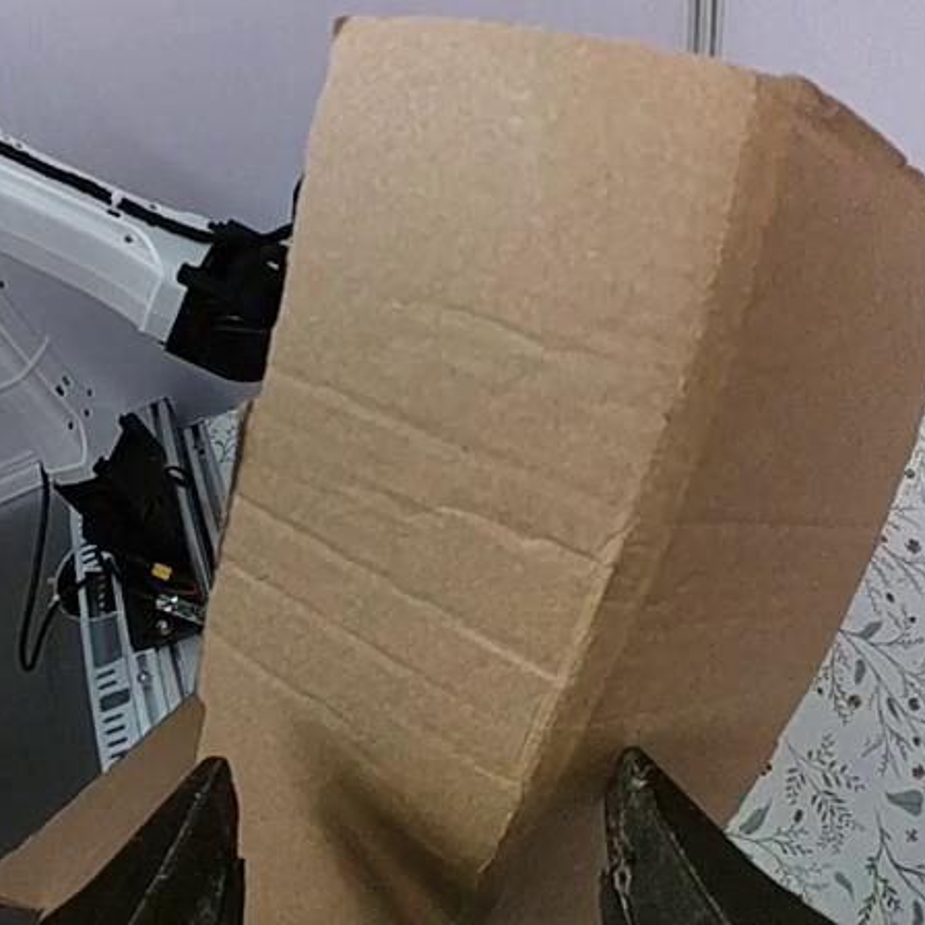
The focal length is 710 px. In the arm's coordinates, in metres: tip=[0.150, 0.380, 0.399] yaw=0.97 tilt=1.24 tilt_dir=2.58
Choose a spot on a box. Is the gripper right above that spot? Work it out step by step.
Box: pixel (585, 418)
Going straight down, the gripper lands at: (421, 790)
Offset right in the picture ≈ 0.025 m
Offset up in the picture ≈ 0.021 m
Picture right, in the arm's axes = (cos(yaw), sin(yaw)) = (cos(0.97), sin(0.97)) = (0.565, 0.825)
Picture up, in the arm's axes = (-sin(yaw), cos(yaw)) = (-0.825, 0.565)
Move = offset right × picture right + offset up × picture up = 0.025 × (0.565, 0.825) + 0.021 × (-0.825, 0.565) = (-0.003, 0.032) m
New position = tip + move = (0.150, 0.380) + (-0.003, 0.032) = (0.147, 0.412) m
Length of the move = √((-0.003)² + 0.032²) = 0.032 m
Lined up (within 0.02 m)? 0.032 ≥ 0.02, so no
